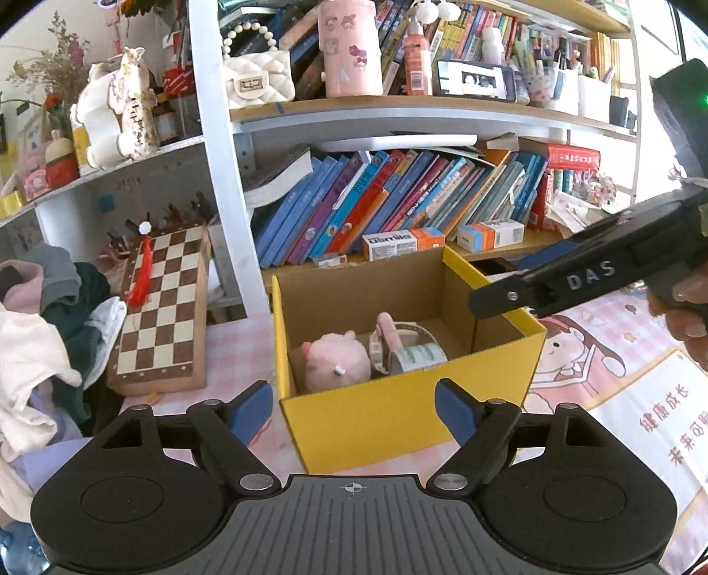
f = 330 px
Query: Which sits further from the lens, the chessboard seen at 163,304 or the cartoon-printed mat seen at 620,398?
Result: the chessboard
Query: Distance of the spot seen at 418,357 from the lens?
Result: about 30.6cm
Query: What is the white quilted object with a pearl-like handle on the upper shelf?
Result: A small handbag
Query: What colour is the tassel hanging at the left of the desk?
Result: Red
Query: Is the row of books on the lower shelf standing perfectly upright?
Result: No, the books are leaning to one side.
